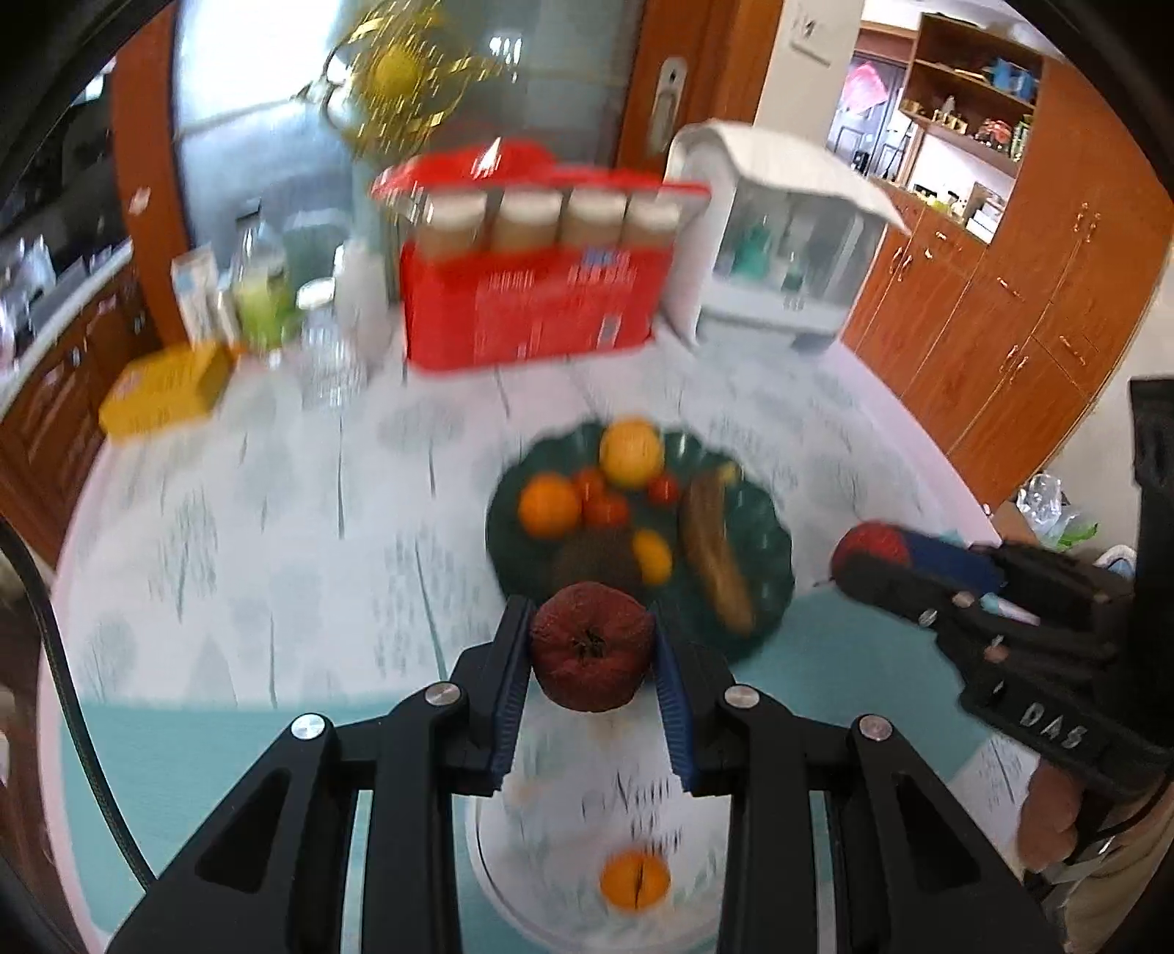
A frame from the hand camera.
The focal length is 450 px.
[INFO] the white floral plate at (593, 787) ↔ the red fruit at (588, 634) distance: 20.0 centimeters
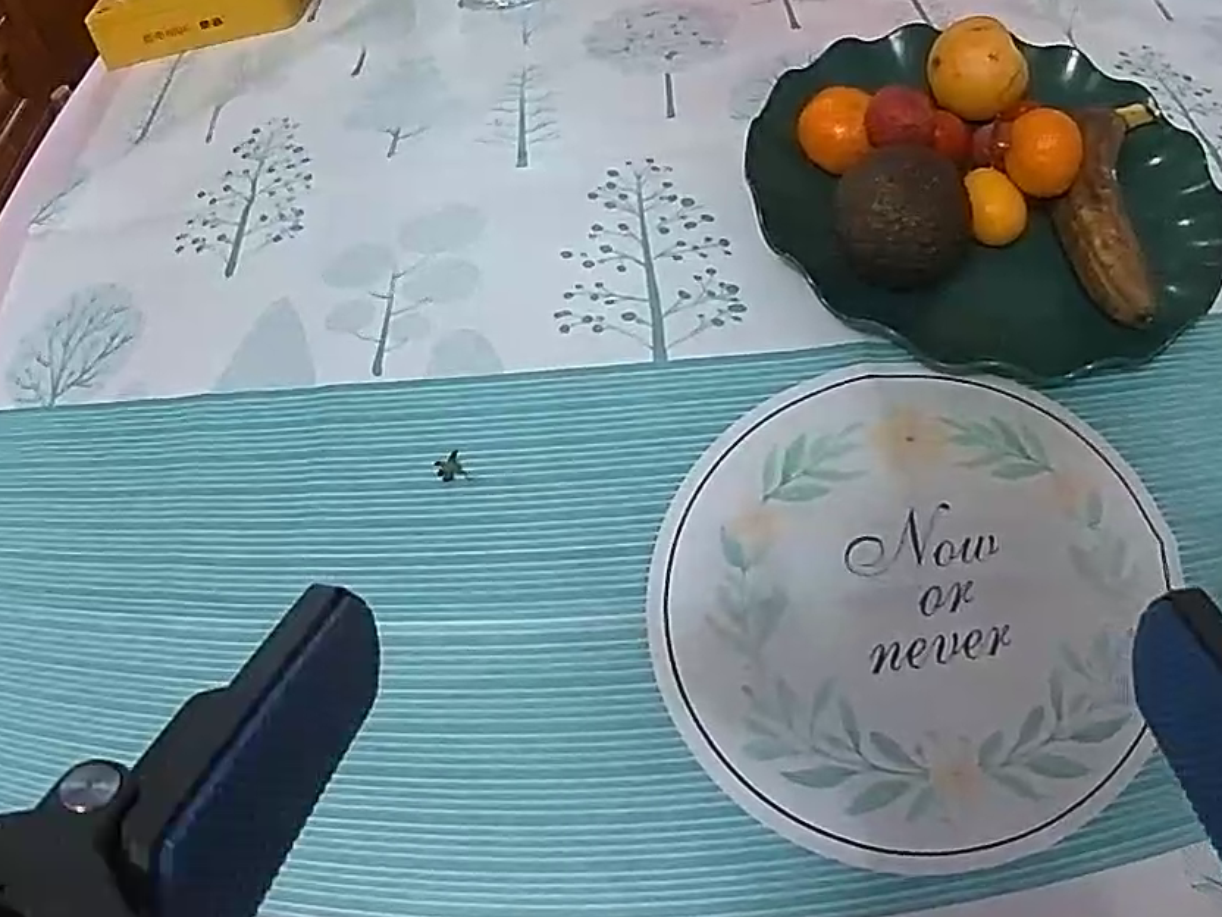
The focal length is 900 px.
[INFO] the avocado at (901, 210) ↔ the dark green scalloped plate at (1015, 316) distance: 7.5 centimeters
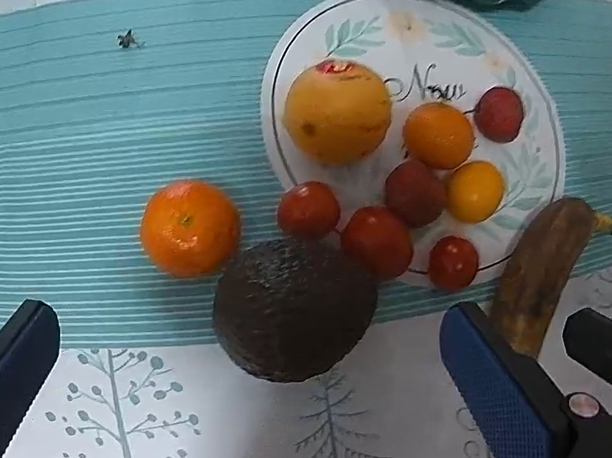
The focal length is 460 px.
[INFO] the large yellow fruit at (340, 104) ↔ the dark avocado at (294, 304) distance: 9.3 centimeters
